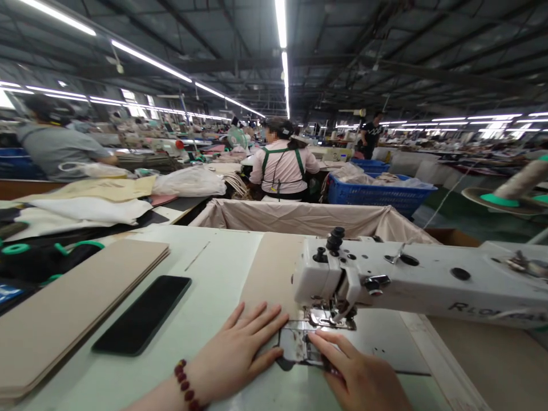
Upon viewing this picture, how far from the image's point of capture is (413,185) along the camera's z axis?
1.313 m

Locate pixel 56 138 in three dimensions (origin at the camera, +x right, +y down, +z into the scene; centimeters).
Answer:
(-149.7, -61.1, 131.6)

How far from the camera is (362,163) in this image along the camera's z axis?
2787 mm

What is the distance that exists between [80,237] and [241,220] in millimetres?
590

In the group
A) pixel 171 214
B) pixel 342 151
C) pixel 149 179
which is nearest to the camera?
pixel 171 214

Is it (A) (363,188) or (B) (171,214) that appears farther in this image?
(A) (363,188)

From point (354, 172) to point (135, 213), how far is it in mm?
1273

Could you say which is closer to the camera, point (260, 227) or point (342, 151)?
point (260, 227)

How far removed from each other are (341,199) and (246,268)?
3.664 feet

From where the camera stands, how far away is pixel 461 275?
0.661 feet

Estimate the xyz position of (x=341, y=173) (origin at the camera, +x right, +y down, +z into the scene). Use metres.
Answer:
(0.518, -0.321, 1.371)

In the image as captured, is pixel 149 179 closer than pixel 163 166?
Yes

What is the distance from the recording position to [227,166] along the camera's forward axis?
1.522 m

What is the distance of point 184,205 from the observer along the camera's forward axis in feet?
2.935

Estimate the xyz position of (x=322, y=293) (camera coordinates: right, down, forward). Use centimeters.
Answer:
(6.3, 15.3, 23.2)

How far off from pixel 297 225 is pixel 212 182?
56.8 centimetres

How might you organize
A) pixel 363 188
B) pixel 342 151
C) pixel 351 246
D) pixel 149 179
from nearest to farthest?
1. pixel 351 246
2. pixel 149 179
3. pixel 363 188
4. pixel 342 151

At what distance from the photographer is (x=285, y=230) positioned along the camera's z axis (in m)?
1.022

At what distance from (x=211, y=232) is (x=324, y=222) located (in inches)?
25.30

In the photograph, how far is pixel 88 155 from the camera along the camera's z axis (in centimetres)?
144.2

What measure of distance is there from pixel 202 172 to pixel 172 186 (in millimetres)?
172

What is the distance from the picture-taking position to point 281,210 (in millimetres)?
972

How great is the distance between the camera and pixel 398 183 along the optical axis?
130.1 cm
